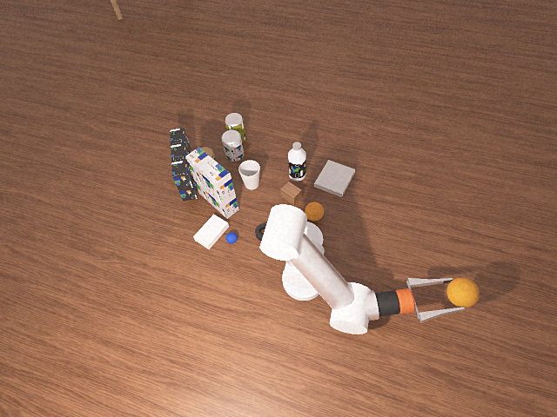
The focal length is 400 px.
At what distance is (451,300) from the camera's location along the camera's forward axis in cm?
110.0

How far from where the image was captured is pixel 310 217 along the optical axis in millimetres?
1389

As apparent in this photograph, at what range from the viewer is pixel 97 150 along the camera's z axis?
5.468 ft

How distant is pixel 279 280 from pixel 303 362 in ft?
0.880

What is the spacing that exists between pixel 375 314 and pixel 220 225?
608mm

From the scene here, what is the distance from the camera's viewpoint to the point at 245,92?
1.822 meters

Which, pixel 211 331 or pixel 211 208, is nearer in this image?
pixel 211 331

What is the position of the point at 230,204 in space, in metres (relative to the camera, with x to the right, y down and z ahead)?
(-0.170, -0.014, 1.403)

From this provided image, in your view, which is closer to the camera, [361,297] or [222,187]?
[361,297]

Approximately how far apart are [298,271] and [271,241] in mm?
148

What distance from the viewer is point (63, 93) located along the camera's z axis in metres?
1.881

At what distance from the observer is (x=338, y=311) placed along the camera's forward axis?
3.572 ft

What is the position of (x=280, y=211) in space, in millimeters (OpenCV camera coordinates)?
(6, 8, 1042)

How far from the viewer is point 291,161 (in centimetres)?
143.9

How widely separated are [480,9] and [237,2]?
4.298 ft

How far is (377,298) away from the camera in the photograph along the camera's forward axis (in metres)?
1.105

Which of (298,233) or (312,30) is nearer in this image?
(298,233)
